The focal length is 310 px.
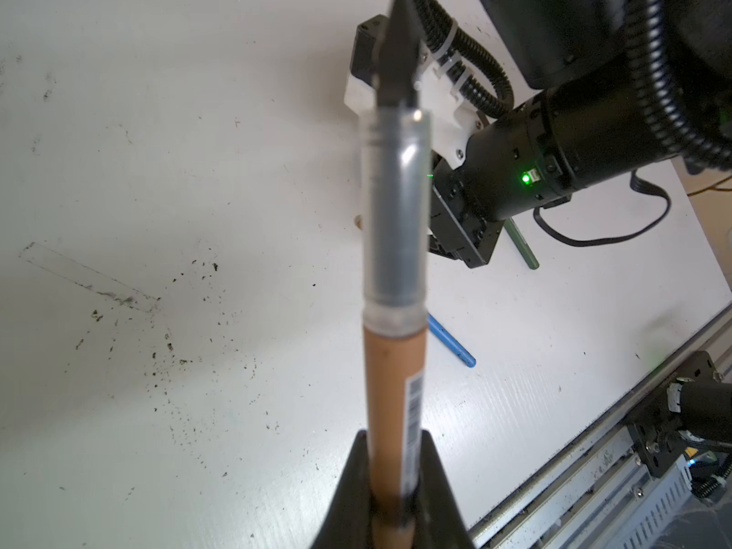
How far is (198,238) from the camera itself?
0.26 meters

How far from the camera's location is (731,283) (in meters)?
0.49

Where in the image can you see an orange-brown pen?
(395, 380)

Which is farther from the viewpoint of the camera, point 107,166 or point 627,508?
point 627,508

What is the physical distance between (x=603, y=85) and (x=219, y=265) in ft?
0.89

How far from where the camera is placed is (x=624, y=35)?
10.7cm

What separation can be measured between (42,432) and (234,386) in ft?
0.35

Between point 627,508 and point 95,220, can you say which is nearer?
point 95,220

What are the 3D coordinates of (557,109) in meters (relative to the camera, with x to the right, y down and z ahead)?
(0.097, -0.078, 0.146)

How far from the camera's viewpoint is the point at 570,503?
0.963 feet

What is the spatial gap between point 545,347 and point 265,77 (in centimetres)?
39.4

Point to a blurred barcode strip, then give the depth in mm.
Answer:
(414, 414), 61 mm

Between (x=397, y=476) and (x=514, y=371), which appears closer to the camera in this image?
(x=397, y=476)

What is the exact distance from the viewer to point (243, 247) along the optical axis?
0.876 feet

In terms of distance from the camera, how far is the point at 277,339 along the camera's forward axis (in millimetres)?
258

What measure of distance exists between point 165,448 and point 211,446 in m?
0.03

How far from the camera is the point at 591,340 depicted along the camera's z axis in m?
0.35

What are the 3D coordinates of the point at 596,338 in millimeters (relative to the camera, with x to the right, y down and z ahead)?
(285, 74, 352)

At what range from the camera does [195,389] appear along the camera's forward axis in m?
0.24
